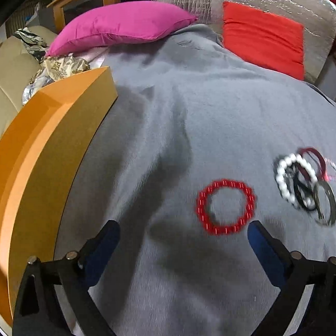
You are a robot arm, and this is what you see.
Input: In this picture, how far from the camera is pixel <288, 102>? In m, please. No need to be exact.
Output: 0.24 m.
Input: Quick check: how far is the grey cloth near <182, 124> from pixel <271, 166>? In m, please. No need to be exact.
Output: roughly 0.12 m
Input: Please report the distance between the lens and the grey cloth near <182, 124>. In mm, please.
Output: I'd say 201 mm.
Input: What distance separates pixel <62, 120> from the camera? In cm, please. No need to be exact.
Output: I'd say 14 cm.
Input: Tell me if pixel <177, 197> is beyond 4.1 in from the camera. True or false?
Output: true
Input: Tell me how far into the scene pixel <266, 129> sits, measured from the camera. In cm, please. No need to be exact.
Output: I'd say 20 cm.
